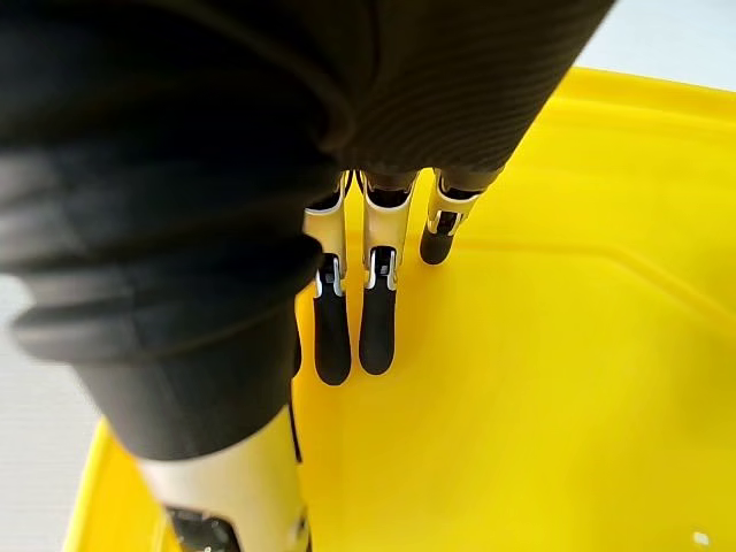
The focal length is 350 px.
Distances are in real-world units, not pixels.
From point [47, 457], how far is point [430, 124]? 171 mm
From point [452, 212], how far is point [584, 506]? 126 mm
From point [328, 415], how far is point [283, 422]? 73 mm
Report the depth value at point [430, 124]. 64 mm
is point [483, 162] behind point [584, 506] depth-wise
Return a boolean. False
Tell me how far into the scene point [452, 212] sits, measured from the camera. 126 mm
